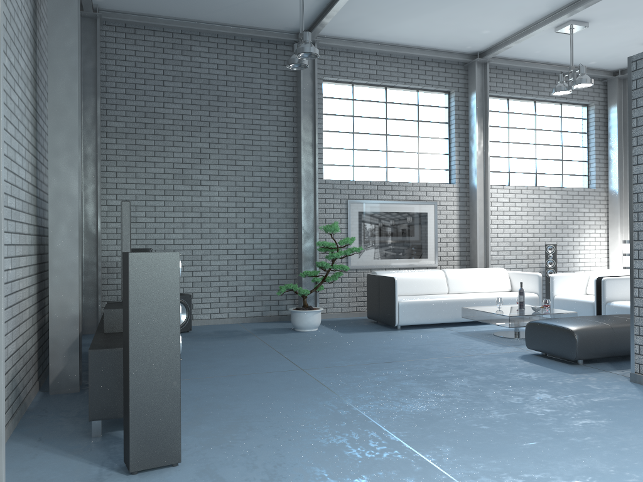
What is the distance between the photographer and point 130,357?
260 cm

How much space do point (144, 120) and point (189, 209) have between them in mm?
1277

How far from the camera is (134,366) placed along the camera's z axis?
103 inches

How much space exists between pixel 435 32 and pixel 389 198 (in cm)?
241

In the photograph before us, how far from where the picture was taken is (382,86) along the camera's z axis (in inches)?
335

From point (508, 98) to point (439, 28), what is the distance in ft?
7.59

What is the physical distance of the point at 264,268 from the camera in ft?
25.4

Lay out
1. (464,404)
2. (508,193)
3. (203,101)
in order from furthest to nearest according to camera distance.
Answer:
(508,193), (203,101), (464,404)

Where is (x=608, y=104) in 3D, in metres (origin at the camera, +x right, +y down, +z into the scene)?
(4.96, -2.36, 9.61)

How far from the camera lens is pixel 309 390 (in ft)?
13.4

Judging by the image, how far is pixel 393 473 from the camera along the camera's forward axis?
103 inches

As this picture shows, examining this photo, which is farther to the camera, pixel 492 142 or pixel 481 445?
pixel 492 142

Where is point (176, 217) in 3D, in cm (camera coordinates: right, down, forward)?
(-191, -31, 736)

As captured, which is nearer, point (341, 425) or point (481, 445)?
point (481, 445)

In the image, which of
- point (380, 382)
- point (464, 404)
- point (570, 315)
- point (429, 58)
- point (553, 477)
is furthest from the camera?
point (429, 58)

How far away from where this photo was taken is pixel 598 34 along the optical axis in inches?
309

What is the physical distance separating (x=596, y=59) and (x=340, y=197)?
4.77m

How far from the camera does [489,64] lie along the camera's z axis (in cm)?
875

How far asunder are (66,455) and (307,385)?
184 centimetres

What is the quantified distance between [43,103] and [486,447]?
4143 millimetres

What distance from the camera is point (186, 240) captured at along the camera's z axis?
7.40 metres

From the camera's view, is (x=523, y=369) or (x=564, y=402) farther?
(x=523, y=369)

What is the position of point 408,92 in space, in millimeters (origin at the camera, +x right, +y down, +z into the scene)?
(1360, -2323, 8711)
